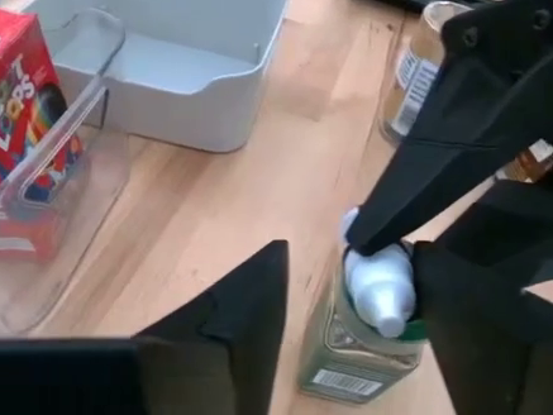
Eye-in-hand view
For a 1 inch opening, is the white cap seen at x=379, y=291 narrow enough? Return a boolean.
True
In terms of depth, which comes first from the camera: the white cap seen at x=379, y=291 or the spice jar seen at x=353, y=352?
For the white cap seen at x=379, y=291 versus the spice jar seen at x=353, y=352, closer to the camera is the white cap.
